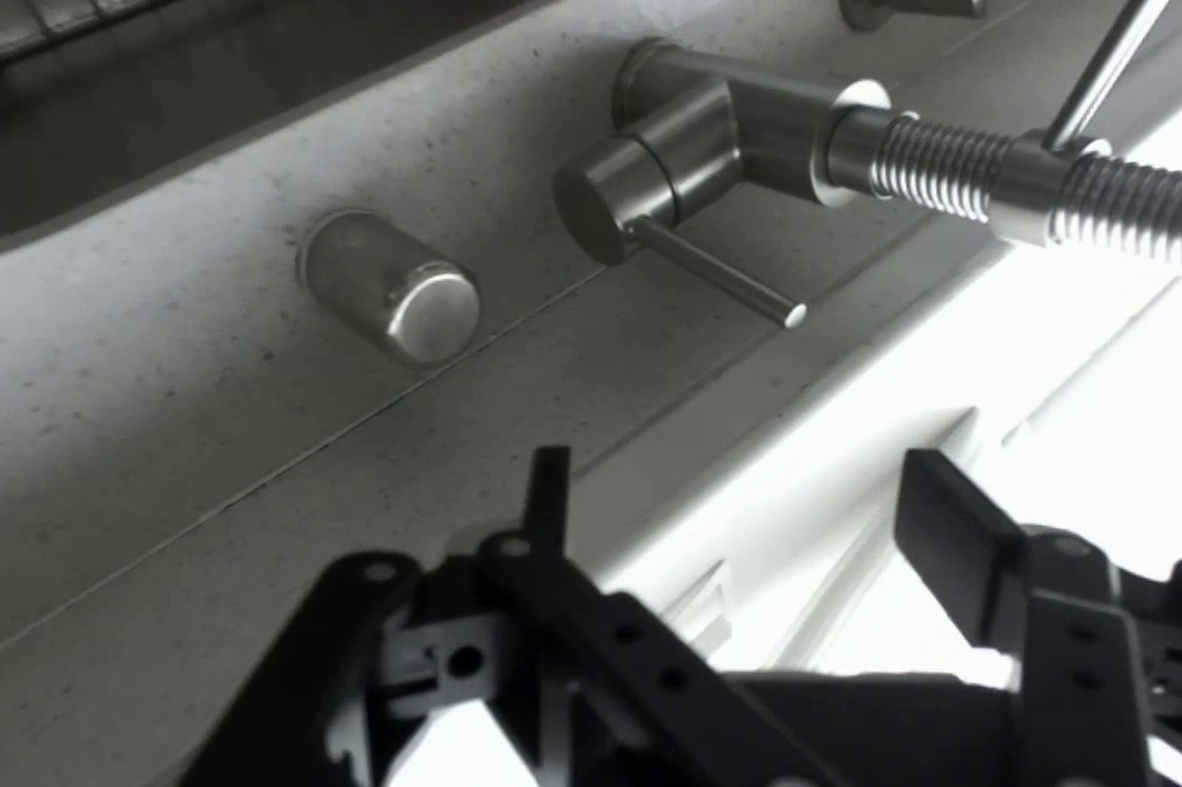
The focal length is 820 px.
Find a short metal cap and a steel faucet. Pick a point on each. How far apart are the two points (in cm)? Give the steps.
Short metal cap: at (391, 289), depth: about 28.2 cm
Steel faucet: at (773, 121), depth: about 31.4 cm
Difference in the image plane: about 15.5 cm
Depth difference = 31.4 - 28.2 = 3.2 cm
Distance = sqrt(difference in the image plane^2 + depth difference^2) = sqrt(15.5^2 + 3.2^2) = 15.8 cm
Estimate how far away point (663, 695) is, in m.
0.085
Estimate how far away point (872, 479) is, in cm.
31.6
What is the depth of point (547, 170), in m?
0.370
